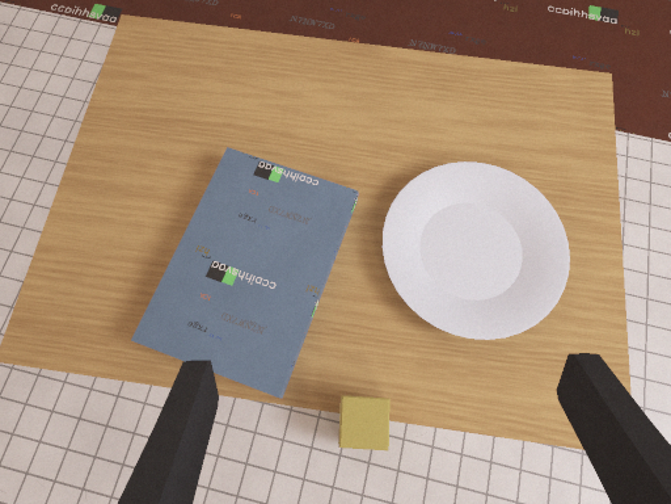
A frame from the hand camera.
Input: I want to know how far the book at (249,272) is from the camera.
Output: 40.1 cm
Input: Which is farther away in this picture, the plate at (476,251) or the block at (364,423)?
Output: the plate
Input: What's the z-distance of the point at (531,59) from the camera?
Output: 138.5 cm
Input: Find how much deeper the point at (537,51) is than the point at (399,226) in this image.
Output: 96.9 cm
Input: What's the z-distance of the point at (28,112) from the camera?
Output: 47.8 cm
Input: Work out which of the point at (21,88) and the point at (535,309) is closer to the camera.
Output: the point at (535,309)
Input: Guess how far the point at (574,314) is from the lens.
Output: 41.5 cm
